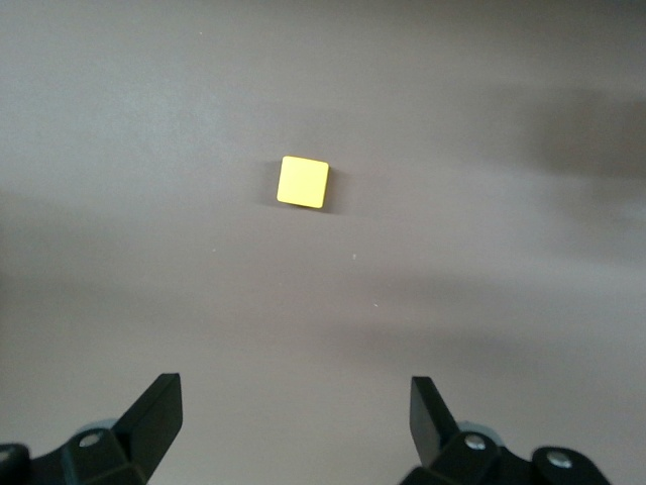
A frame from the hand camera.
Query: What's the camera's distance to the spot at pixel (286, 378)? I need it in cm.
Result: Approx. 50.3 cm.
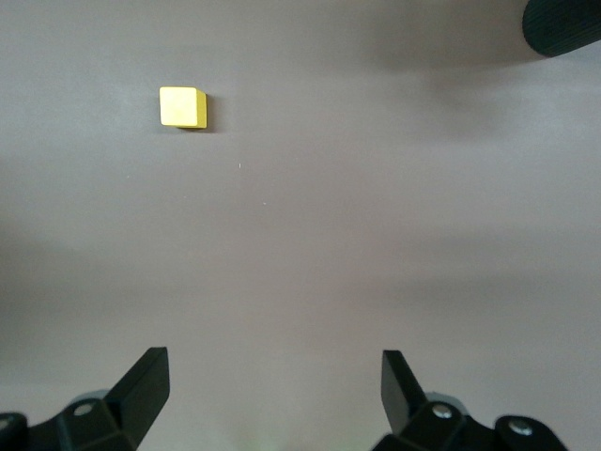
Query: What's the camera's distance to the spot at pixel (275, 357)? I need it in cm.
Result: Approx. 60.6 cm.
